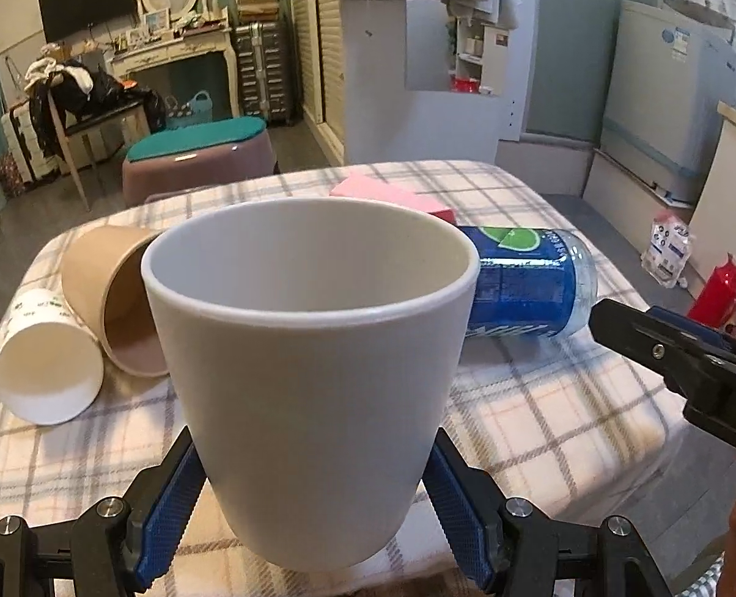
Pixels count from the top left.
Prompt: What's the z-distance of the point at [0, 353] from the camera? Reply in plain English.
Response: The depth at the point at [0, 353] is 0.125 m.

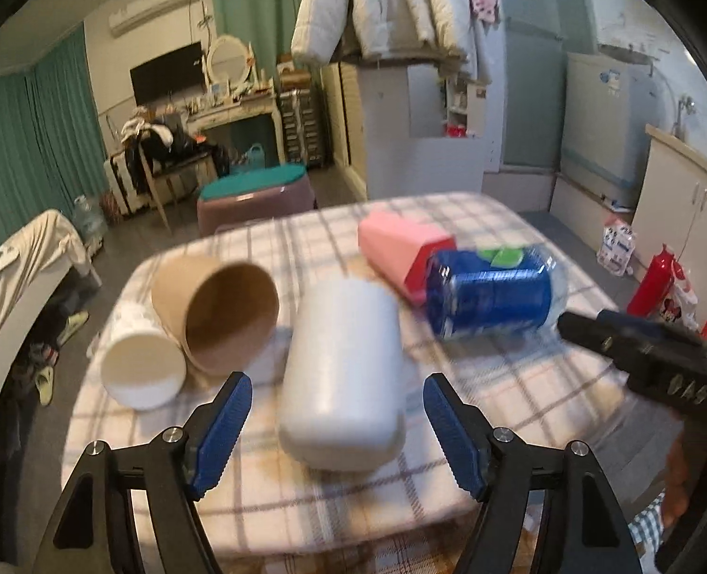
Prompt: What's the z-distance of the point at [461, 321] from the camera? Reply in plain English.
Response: The depth at the point at [461, 321] is 0.185 m.

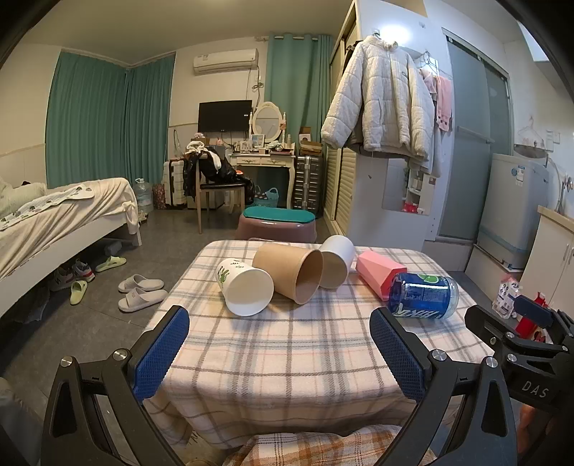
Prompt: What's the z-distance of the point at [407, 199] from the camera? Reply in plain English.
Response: The depth at the point at [407, 199] is 1.381 m.

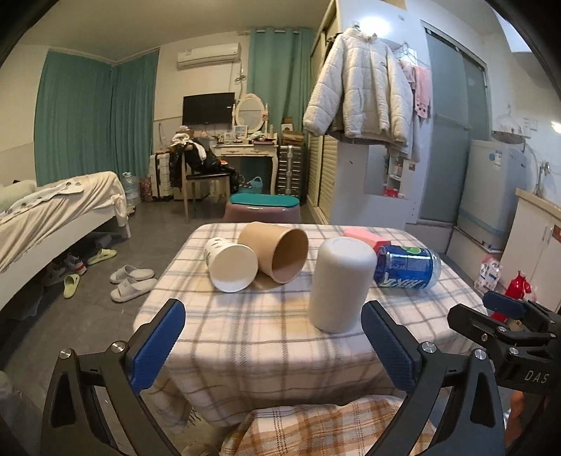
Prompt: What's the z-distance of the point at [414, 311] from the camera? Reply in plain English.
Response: The depth at the point at [414, 311] is 0.255 m.

